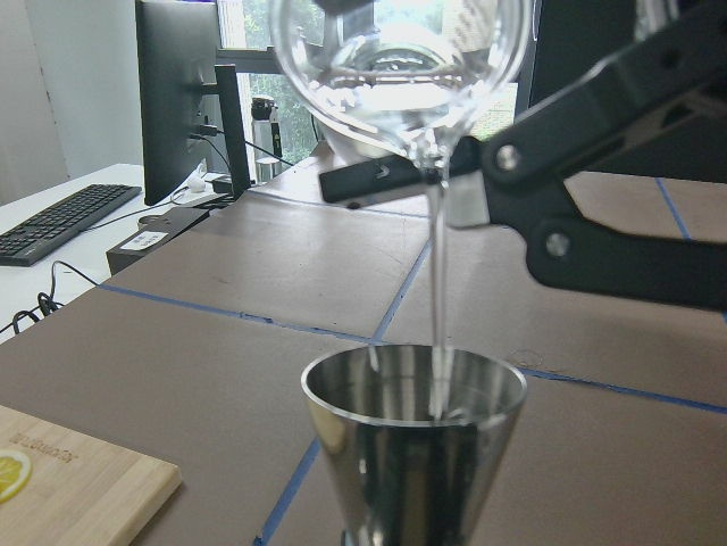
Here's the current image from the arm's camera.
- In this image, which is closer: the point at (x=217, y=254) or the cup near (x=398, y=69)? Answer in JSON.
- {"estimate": "cup near (x=398, y=69)"}
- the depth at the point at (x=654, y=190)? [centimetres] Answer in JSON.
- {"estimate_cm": 109}
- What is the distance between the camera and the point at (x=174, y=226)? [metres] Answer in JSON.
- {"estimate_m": 1.00}
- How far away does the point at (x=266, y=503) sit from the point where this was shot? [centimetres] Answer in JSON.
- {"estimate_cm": 41}
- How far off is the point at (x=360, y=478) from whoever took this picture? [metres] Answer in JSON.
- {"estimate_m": 0.19}
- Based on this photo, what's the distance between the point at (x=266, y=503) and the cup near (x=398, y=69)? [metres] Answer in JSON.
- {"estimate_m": 0.37}
